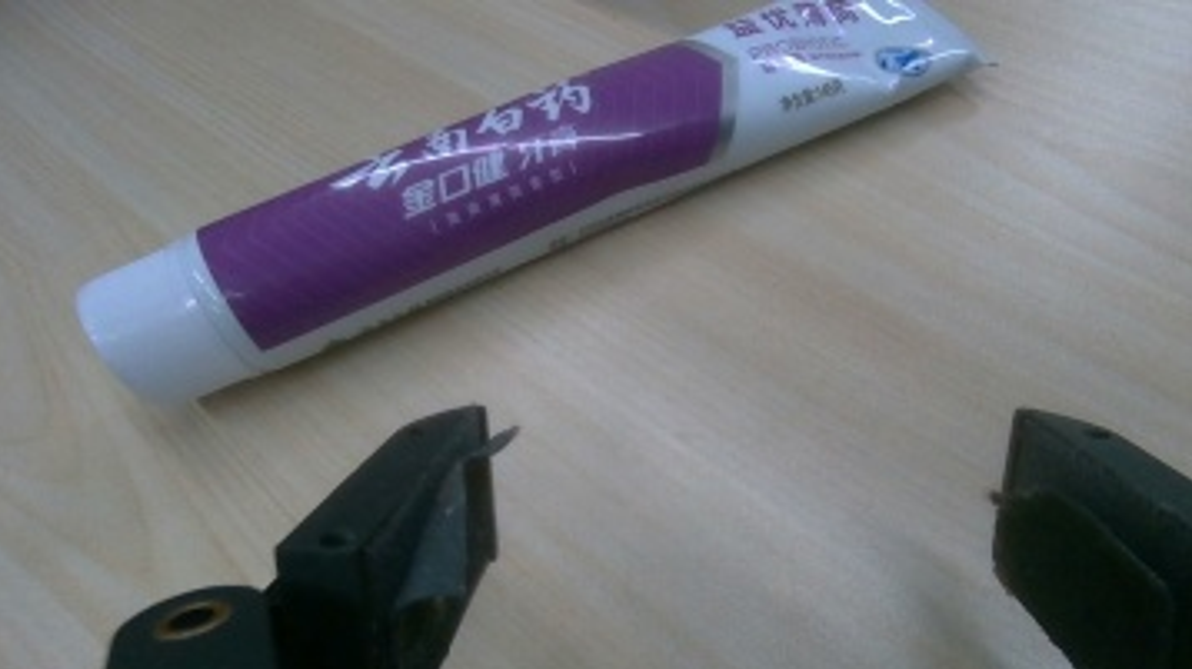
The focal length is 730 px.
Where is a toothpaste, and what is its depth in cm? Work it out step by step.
Pixel: (524, 158)
Endpoints: (496, 108), (555, 249)
Size in the image = √((555 - 496)² + (249 - 108)²) = 153 px
True size ≈ 3.0 cm
Depth = focal length × true size / size in the image = 730 × 3.0 / 153 = 14.3 cm
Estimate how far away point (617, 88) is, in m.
0.150
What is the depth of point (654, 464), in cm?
13.6
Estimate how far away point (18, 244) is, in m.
0.181
